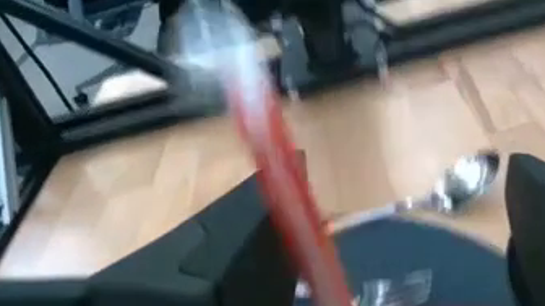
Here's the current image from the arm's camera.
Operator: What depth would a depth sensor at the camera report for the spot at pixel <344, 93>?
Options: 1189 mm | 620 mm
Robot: 620 mm
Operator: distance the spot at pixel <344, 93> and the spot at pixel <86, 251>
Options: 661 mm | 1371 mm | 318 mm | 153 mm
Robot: 318 mm
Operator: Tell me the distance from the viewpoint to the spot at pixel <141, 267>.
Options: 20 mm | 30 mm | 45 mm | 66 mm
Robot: 66 mm
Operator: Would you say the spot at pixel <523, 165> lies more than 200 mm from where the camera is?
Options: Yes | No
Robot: No
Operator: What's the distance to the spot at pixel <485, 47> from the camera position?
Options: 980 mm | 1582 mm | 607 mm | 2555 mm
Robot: 607 mm
